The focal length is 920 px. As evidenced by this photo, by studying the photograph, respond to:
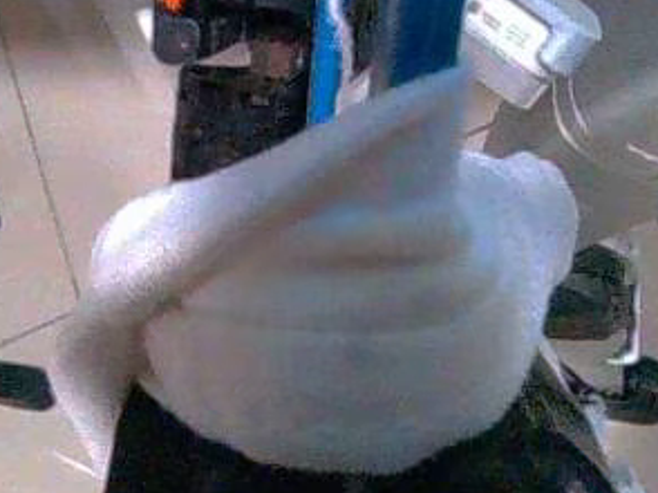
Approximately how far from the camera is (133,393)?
6.8 cm

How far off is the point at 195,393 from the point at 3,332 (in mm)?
912

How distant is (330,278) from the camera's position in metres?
0.059

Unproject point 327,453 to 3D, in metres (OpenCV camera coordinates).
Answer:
(0.000, 0.014, 0.063)

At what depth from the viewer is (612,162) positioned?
0.377 m

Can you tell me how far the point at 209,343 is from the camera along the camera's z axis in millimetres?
61

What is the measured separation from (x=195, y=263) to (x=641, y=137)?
1.075 feet

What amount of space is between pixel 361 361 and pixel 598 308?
479 mm

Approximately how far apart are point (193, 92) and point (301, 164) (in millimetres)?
218

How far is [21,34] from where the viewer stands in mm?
1052

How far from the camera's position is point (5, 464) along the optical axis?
0.867m

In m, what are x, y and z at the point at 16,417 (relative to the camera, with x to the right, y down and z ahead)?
(-0.308, 0.168, 0.880)

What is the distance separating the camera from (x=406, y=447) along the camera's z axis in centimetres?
6.4

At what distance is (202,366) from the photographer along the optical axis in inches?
2.43
